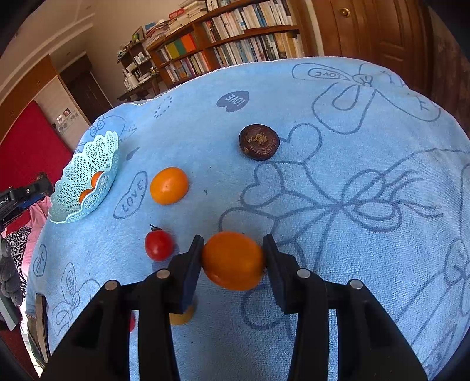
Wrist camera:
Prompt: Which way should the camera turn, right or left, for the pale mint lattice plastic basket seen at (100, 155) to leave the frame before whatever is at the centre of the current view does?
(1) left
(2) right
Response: 2

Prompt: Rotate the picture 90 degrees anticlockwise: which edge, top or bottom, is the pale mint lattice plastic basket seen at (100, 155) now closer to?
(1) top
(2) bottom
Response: 2

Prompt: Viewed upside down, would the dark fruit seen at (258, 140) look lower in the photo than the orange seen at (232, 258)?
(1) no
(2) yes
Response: 2

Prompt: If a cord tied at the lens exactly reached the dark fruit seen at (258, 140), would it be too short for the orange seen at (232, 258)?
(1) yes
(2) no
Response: 2

